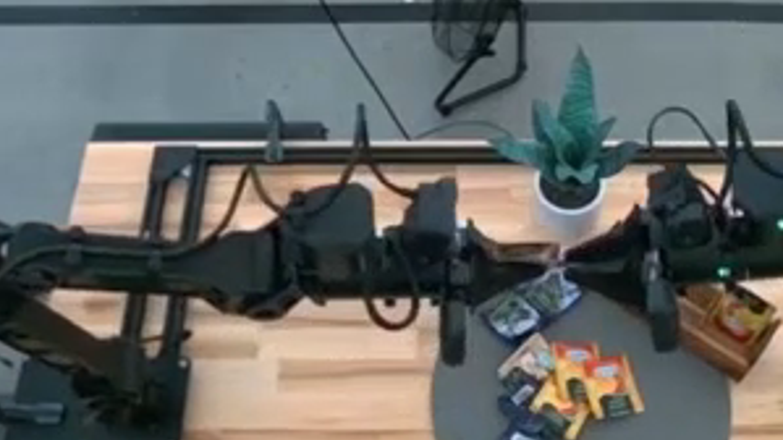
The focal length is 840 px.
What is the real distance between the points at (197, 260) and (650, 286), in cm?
38.1
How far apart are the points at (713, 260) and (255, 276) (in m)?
0.389
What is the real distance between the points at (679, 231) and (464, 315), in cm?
18.8
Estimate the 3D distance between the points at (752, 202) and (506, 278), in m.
0.236
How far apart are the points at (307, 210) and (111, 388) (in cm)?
37.9
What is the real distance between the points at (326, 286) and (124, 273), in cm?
16.3
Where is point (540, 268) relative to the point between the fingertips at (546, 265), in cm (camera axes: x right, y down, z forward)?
-0.5, 0.3, -0.9
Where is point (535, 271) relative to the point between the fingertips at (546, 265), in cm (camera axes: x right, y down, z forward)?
-1.0, 0.5, -0.9
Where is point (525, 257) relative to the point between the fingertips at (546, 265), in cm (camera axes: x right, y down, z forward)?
-2.0, -0.7, -0.7
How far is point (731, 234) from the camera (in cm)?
68.8
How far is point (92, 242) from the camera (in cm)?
68.1
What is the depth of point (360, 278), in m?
0.732
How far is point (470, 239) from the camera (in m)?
0.765
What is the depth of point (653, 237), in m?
0.742
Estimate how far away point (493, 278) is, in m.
0.757
